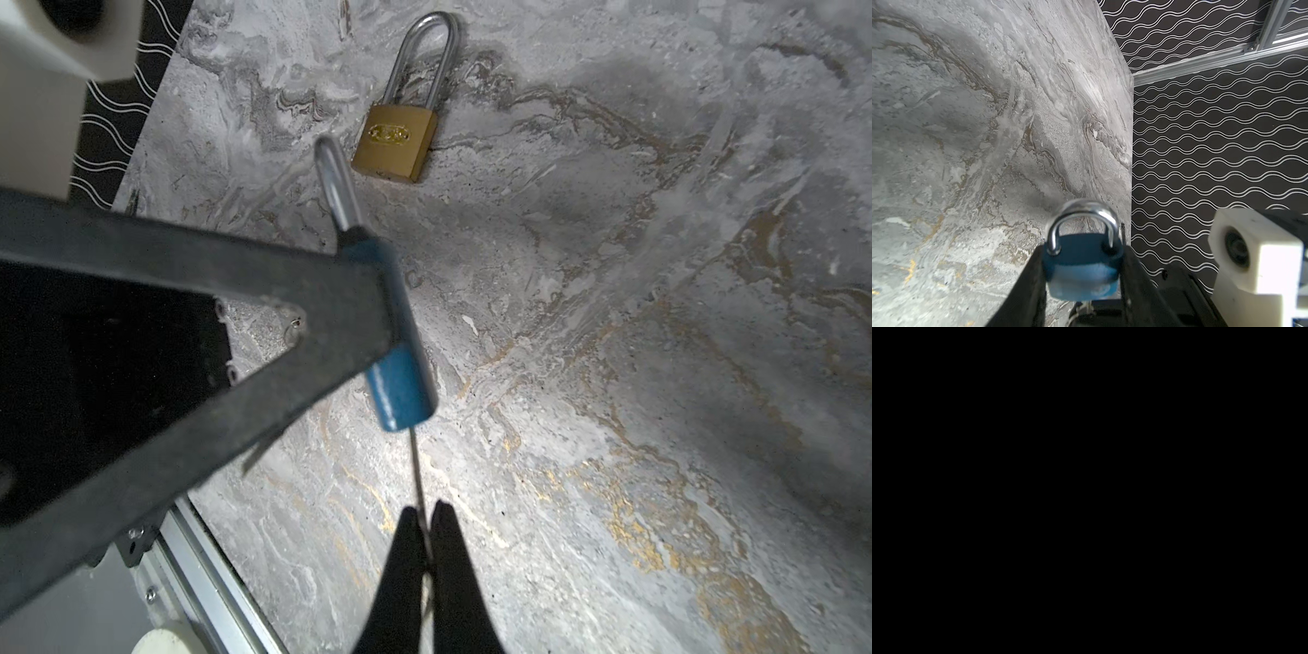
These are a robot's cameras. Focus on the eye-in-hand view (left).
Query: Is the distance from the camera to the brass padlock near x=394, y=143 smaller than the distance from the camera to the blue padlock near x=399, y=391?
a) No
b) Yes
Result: a
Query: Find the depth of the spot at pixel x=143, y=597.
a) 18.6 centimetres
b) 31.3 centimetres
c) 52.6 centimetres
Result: b
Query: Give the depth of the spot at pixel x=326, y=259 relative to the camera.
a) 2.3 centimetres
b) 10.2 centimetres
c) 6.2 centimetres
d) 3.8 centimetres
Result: c
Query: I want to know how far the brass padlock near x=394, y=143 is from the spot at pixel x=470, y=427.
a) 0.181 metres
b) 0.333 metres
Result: a
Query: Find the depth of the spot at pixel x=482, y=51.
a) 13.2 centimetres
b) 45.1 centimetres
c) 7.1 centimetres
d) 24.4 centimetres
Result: d
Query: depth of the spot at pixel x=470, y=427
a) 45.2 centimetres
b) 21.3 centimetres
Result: b
